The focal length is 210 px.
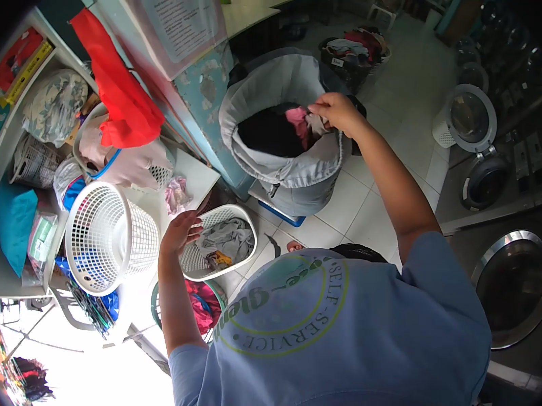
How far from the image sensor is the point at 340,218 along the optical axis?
4.544 ft

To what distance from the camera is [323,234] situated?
1.345 metres

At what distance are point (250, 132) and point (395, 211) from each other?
2.173 ft

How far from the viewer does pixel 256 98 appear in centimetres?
45.1

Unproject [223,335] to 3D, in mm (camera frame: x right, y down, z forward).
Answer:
(-63, 171, 226)

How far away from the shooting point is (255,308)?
24.5 cm

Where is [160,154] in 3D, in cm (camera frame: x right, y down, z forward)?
(-45.0, -20.7, 75.1)

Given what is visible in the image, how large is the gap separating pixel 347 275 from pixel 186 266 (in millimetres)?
1011

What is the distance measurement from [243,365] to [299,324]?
0.269ft

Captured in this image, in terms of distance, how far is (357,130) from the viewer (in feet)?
1.058

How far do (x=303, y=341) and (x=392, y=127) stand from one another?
6.517 ft

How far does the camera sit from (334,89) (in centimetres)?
46.3

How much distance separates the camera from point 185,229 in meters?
0.462

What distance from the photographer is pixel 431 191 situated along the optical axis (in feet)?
4.597

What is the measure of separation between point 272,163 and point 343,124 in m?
0.159

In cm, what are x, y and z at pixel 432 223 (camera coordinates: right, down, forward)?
(29.4, 3.1, 29.5)

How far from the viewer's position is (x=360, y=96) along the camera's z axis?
1.738 m
